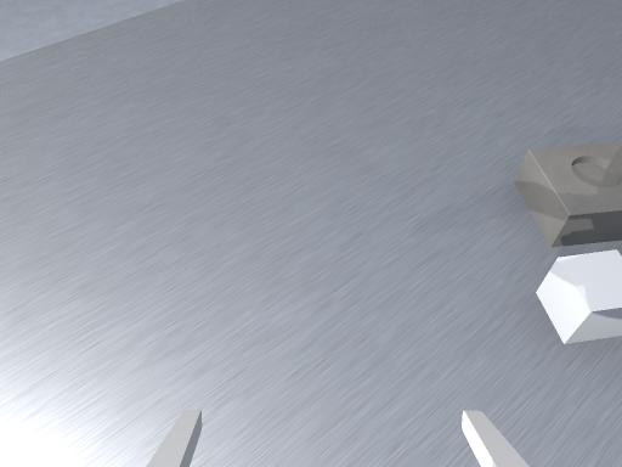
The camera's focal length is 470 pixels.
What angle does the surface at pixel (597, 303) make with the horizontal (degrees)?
1
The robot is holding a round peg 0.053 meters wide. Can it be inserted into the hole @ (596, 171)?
No
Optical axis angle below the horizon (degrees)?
50
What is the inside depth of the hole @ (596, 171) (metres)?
0.006
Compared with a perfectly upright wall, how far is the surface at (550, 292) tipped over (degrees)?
0
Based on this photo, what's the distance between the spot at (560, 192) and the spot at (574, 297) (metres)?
0.080
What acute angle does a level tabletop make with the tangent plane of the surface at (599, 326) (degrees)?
90
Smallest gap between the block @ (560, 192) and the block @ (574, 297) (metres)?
0.032
